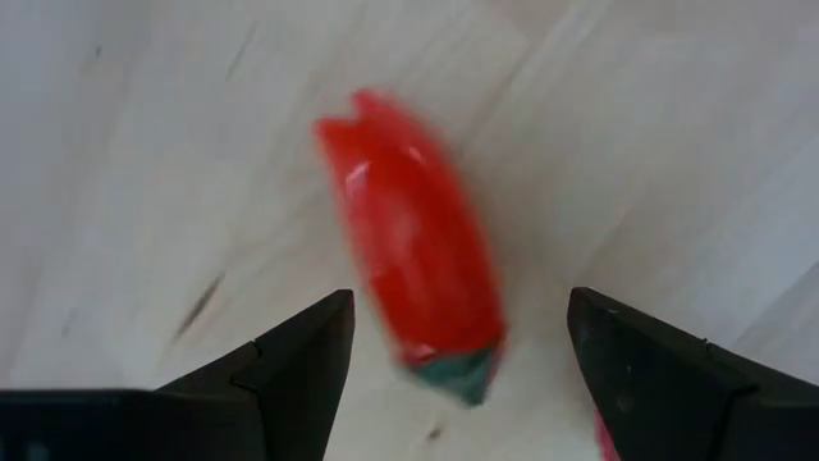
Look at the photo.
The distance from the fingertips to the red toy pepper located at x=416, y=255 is 25 mm.
